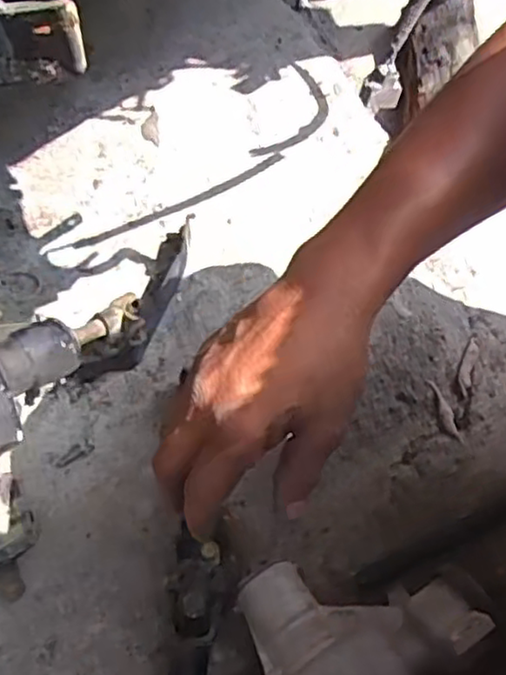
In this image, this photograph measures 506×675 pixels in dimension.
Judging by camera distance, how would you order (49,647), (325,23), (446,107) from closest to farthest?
(446,107) < (49,647) < (325,23)

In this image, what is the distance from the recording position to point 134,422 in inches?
23.32

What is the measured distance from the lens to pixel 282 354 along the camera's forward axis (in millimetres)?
333

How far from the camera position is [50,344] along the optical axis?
20.83 inches

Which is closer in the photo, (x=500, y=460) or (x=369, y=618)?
(x=369, y=618)

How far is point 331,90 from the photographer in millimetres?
768

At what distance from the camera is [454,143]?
1.178 ft

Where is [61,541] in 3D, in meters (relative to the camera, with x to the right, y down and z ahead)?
(-0.153, 0.163, 0.548)

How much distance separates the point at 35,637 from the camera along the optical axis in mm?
517

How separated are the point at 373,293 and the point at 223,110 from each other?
0.472 m

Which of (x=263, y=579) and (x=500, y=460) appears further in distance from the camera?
(x=500, y=460)

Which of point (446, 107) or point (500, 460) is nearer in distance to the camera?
point (446, 107)

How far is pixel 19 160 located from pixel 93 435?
320 mm

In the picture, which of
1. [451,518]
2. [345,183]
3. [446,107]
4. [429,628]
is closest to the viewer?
[446,107]

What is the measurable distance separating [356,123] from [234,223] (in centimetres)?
18.0

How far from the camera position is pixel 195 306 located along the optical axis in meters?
0.643

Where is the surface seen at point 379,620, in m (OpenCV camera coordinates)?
(0.092, 0.205, 0.494)

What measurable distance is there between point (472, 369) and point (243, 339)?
35.7 cm

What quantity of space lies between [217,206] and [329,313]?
383mm

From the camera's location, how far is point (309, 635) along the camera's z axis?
18.59 inches

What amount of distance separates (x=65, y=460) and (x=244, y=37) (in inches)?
20.90

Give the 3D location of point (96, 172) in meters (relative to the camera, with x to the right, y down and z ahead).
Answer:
(-0.160, -0.169, 0.711)

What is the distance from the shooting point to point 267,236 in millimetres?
677
